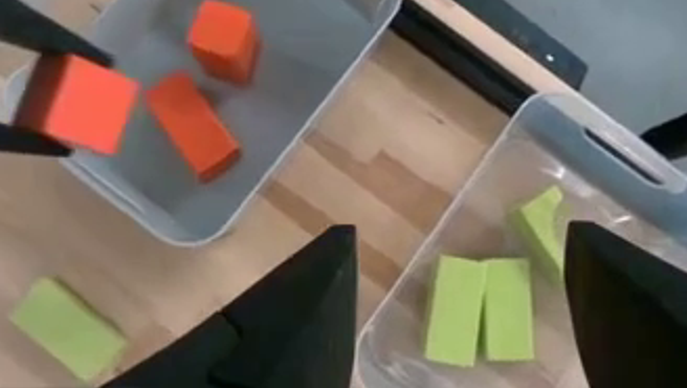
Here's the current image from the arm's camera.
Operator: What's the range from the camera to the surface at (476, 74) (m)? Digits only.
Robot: 0.444
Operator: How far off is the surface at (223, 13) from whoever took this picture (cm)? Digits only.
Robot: 39.3
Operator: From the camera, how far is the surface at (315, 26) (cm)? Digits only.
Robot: 45.8
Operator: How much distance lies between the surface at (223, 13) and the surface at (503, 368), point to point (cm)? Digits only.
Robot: 27.9
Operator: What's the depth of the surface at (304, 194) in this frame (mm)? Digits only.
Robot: 446
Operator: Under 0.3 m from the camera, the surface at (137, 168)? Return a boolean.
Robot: false
